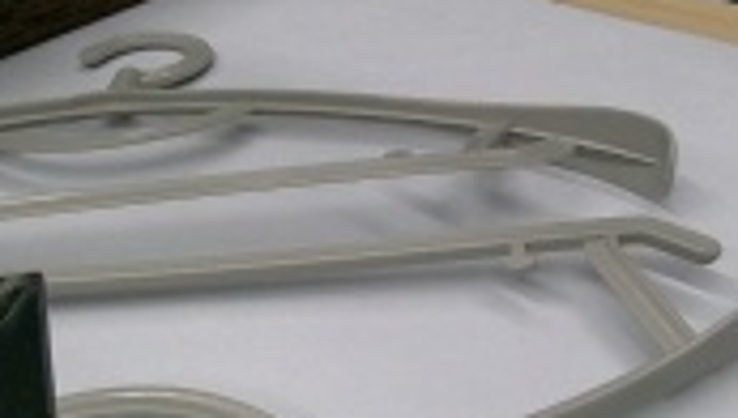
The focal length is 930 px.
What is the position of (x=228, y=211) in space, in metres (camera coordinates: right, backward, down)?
(-0.051, -0.344, 0.001)

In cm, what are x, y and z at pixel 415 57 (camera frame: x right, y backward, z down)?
(2.3, -43.9, -7.1)

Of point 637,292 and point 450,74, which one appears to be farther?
point 450,74

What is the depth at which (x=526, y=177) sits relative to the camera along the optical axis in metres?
0.347

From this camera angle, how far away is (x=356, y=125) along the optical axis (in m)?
0.388

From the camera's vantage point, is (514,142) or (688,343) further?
(514,142)

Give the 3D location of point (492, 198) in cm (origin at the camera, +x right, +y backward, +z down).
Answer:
(4.6, -33.8, -0.4)

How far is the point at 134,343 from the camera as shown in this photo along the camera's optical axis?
0.287m

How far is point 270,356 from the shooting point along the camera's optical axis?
27.7cm

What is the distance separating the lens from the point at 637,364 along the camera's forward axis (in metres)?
0.261

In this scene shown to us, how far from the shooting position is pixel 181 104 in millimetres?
405

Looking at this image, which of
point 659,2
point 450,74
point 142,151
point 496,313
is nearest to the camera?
point 496,313

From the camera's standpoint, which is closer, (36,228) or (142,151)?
(36,228)

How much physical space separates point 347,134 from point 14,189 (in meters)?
0.132

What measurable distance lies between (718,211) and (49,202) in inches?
9.43

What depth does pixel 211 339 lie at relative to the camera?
28.5cm

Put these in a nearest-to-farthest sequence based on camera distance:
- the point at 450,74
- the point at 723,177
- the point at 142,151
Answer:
the point at 723,177 < the point at 142,151 < the point at 450,74

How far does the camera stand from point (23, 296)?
8.6 centimetres

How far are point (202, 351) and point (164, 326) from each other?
0.063 feet

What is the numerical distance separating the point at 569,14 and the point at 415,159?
0.183 metres

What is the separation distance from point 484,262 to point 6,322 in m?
0.236

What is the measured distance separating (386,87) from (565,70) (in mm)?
81

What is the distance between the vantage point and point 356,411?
0.255 meters
